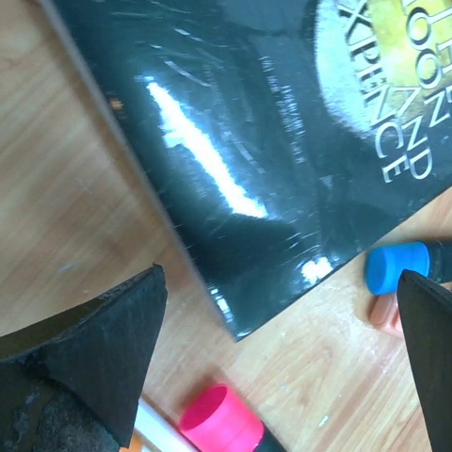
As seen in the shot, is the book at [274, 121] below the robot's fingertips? No.
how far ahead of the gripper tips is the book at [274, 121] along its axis Approximately 1.9 inches.
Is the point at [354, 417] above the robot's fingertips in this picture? No.
